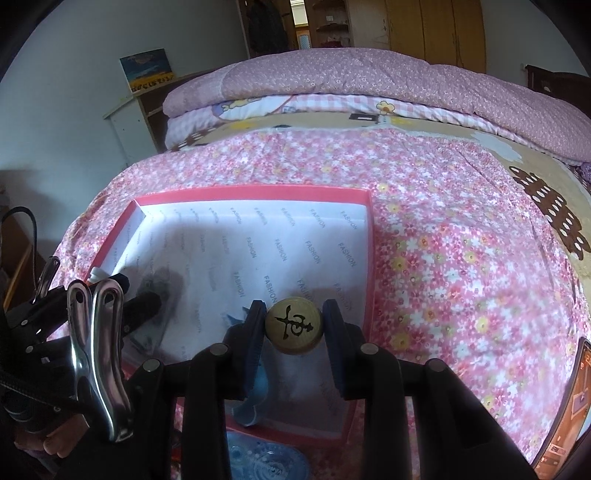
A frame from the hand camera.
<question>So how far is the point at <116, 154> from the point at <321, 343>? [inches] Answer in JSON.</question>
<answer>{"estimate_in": 67.3}</answer>
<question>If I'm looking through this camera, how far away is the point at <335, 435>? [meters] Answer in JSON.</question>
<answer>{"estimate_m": 0.091}</answer>
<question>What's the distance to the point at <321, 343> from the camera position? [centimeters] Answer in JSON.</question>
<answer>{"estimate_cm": 13.5}</answer>
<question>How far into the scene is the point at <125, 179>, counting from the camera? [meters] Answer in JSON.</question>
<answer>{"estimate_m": 0.395}</answer>
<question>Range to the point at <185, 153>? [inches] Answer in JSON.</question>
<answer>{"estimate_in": 15.8}</answer>
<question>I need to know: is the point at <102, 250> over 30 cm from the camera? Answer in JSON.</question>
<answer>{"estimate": false}</answer>
